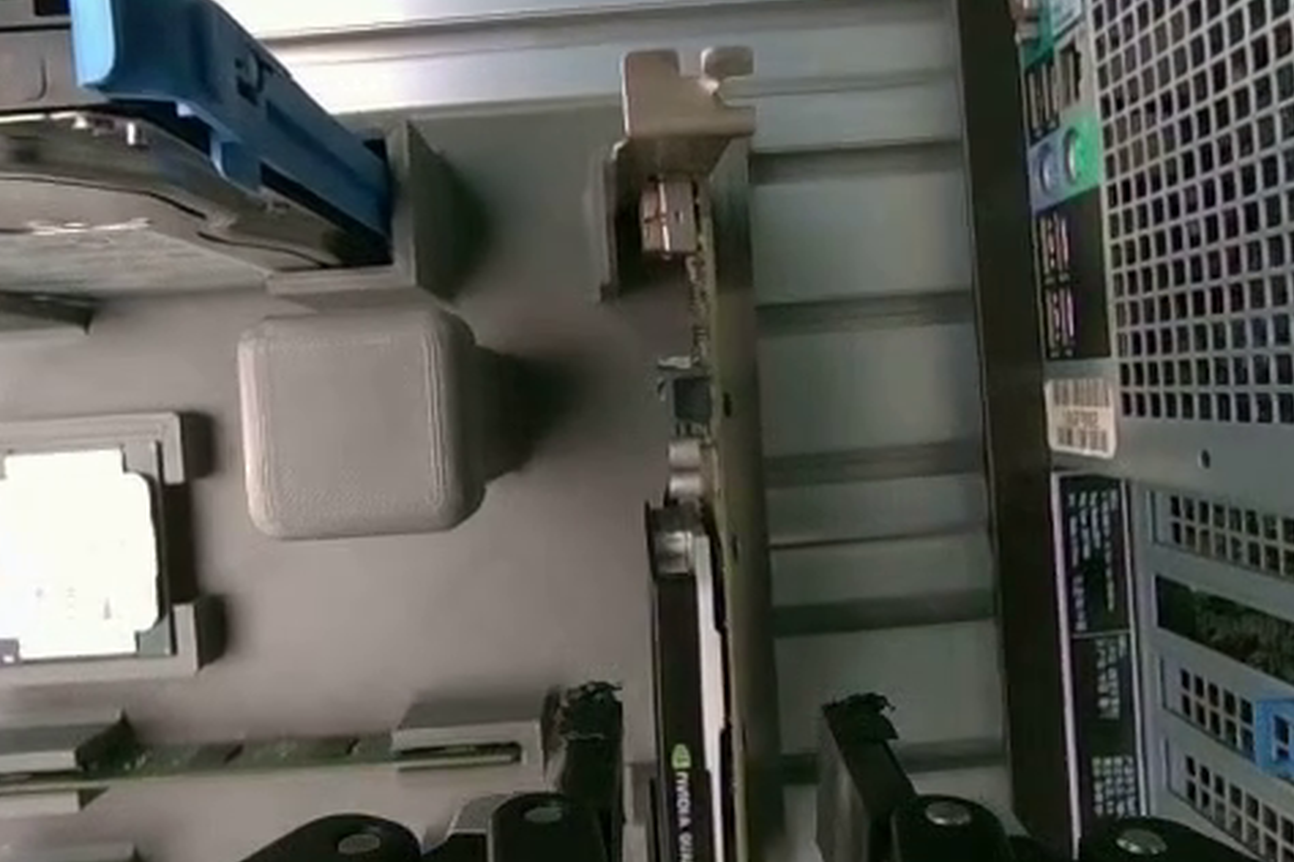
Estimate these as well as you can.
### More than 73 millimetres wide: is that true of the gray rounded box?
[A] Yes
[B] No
[B]

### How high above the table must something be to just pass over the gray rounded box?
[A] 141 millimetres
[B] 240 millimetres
[A]

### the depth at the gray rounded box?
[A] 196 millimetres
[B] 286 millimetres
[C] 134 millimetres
[C]

